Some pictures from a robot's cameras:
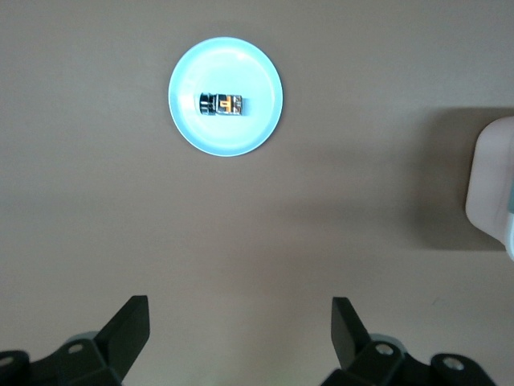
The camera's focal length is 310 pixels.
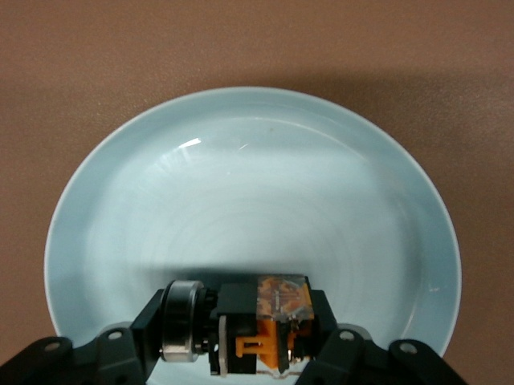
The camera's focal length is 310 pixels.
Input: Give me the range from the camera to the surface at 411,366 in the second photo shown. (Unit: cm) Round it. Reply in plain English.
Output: Around 9 centimetres.
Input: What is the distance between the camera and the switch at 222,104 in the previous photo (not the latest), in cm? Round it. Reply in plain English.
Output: Depth: 49 centimetres.
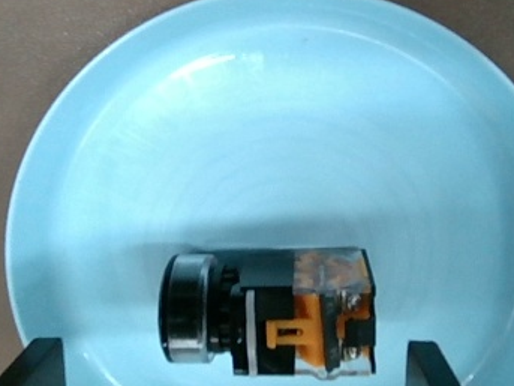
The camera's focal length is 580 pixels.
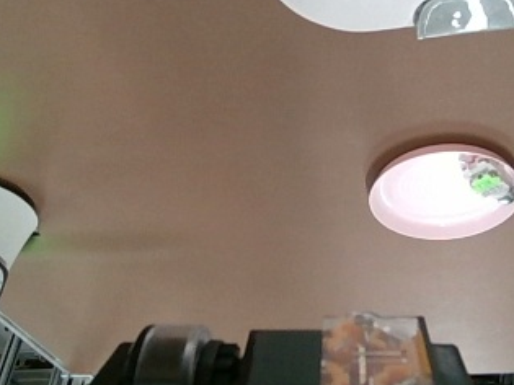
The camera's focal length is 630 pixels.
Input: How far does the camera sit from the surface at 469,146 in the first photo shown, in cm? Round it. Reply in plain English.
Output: Close to 54 centimetres.
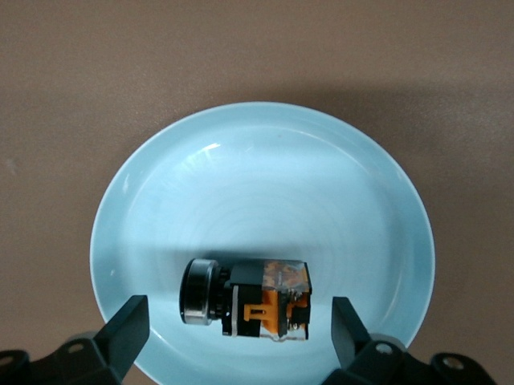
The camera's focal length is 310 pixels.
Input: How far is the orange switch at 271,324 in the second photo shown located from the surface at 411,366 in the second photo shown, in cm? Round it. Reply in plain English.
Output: I get 5 centimetres.
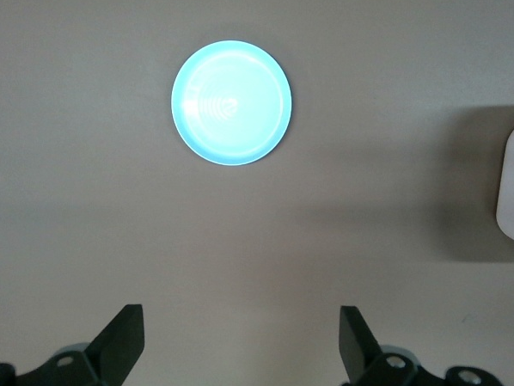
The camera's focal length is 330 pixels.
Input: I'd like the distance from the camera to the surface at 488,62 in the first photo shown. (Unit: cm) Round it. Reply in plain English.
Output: It's 51 centimetres away.
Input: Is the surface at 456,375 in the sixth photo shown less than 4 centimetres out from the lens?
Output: no
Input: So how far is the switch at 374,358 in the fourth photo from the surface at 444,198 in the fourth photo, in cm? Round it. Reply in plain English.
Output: approx 67 centimetres
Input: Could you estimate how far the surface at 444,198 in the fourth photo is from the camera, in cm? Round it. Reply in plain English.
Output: Its depth is about 77 centimetres.
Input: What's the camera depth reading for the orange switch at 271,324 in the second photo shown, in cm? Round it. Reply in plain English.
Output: I'd estimate 12 centimetres.
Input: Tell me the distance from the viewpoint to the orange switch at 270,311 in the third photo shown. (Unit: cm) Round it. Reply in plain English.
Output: Roughly 17 centimetres.
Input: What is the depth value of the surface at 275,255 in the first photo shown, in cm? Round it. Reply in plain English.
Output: 58 centimetres or so.
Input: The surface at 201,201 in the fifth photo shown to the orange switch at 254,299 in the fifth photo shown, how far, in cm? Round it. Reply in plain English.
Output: ~6 centimetres
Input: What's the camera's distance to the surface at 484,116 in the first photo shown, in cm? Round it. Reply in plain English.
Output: Roughly 53 centimetres.
